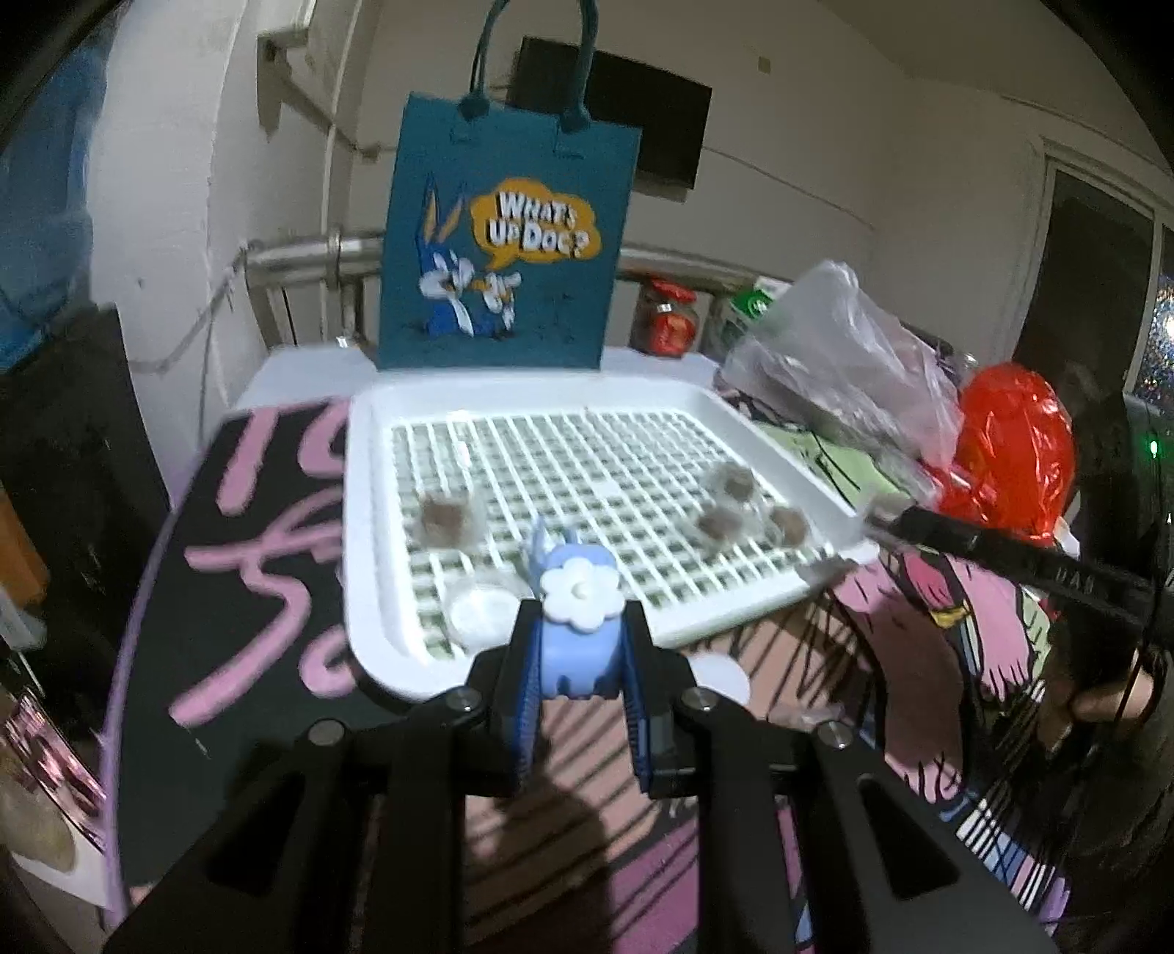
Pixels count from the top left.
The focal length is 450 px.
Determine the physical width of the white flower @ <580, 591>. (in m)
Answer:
approx. 0.019 metres
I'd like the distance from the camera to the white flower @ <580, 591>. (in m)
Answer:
approx. 0.112 metres
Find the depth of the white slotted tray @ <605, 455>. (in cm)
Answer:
approx. 33.1 centimetres
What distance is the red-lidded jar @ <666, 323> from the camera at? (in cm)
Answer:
approx. 57.0 centimetres
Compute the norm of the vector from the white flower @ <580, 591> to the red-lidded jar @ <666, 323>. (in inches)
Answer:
approx. 21.1 inches
